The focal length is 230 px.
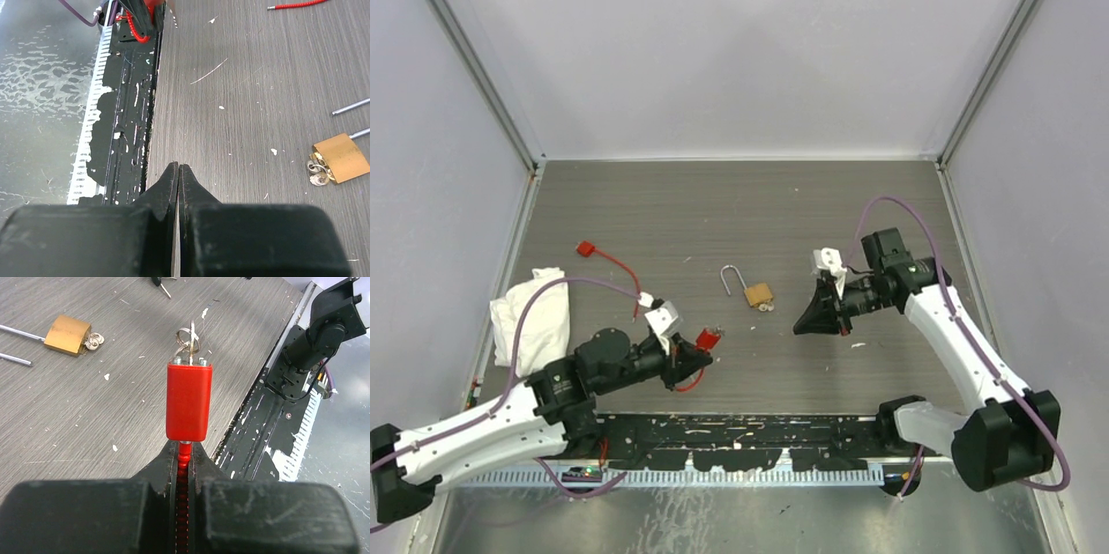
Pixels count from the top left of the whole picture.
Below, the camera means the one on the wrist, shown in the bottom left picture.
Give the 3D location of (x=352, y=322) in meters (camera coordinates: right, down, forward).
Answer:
(0.243, -0.137, 0.326)

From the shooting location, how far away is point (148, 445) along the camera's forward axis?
309 mm

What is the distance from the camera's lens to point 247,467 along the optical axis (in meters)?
0.341

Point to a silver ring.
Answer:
(188, 335)

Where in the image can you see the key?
(158, 282)

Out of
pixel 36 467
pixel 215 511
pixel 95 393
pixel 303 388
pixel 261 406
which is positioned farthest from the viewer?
pixel 303 388

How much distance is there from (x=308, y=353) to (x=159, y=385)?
27.1cm

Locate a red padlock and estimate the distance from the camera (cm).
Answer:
(188,401), 8.8 cm

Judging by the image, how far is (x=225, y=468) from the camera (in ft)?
1.087

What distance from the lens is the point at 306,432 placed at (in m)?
0.400

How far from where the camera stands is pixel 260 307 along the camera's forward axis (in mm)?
498

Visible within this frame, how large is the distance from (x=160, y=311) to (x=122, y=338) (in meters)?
0.093

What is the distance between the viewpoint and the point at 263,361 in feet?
1.435

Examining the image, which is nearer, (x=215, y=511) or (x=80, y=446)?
(x=215, y=511)

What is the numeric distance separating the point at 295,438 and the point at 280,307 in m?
0.323

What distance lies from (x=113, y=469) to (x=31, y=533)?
0.882 ft

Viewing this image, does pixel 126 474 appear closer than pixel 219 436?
Yes

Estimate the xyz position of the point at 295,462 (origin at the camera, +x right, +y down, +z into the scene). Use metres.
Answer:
(0.180, 0.075, 0.368)

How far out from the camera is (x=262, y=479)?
0.340 meters

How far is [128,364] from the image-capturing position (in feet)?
1.134
